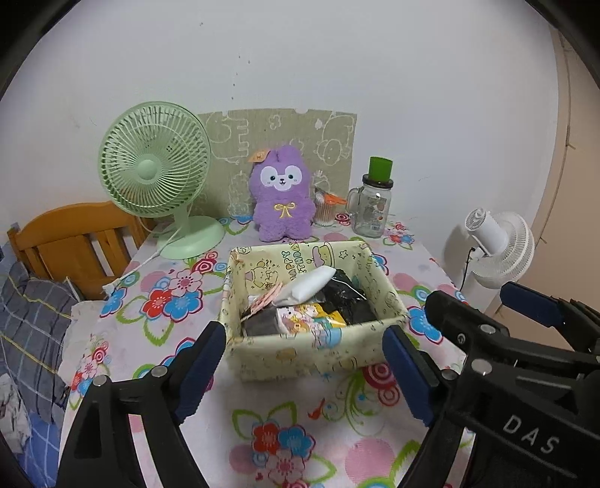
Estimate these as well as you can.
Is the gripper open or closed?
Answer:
It is open.
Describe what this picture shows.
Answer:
A robot gripper is in front of a table with a flowered cover, which holds a pale yellow patterned bin of assorted items, a green fan, a purple plush toy and a glass jar with a green lid, with a white fan to the right and a wooden headboard to the left.
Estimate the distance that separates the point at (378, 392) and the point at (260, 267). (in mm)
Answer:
Best guess: 236 mm.
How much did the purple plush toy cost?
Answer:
Can't tell from the photo.
